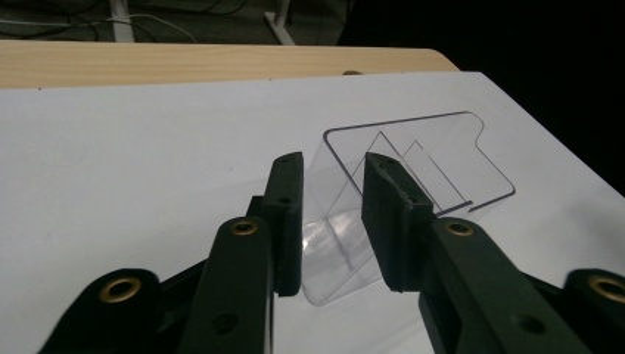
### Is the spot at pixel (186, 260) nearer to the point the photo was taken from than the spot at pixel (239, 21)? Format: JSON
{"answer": true}

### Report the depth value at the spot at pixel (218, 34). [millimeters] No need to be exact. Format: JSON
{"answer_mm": 1534}

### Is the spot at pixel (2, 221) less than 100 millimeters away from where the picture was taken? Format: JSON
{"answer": false}

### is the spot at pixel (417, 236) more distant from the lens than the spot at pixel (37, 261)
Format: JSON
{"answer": false}

